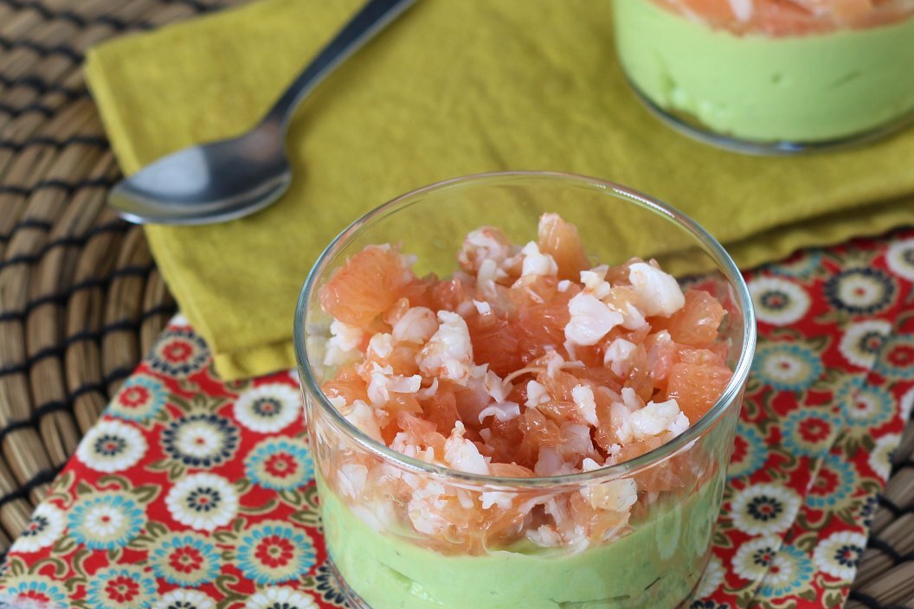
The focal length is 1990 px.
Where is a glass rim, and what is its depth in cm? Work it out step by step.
Pixel: (560, 478)
Endpoints: (295, 351), (756, 330)
Apparent size = √((756 − 295)² + (351 − 330)²) = 461 px
Real size ≈ 8.4 cm
Distance = focal length × real size ÷ apparent size = 1990 × 8.4 ÷ 461 = 36.3 cm
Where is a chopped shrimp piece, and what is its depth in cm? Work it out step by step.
Pixel: (447, 349)
Endpoints: (443, 378), (453, 311)
Apparent size = √((453 − 443)² + (378 − 311)²) = 68 px
Real size ≈ 1.2 cm
Distance = focal length × real size ÷ apparent size = 1990 × 1.2 ÷ 68 = 35.1 cm
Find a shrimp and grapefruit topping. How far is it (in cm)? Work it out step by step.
Pixel: (515, 382)
Endpoints: (328, 394), (730, 369)
Apparent size = √((730 − 328)² + (394 − 369)²) = 403 px
Real size ≈ 7.4 cm
Distance = focal length × real size ÷ apparent size = 1990 × 7.4 ÷ 403 = 36.5 cm
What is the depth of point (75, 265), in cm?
47.4
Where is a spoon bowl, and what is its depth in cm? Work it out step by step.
Pixel: (208, 181)
Endpoints: (112, 206), (286, 160)
Apparent size = √((286 − 112)² + (206 − 160)²) = 180 px
Real size ≈ 4.3 cm
Distance = focal length × real size ÷ apparent size = 1990 × 4.3 ÷ 180 = 47.5 cm
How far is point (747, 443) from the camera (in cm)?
42.6
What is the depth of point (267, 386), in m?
0.442
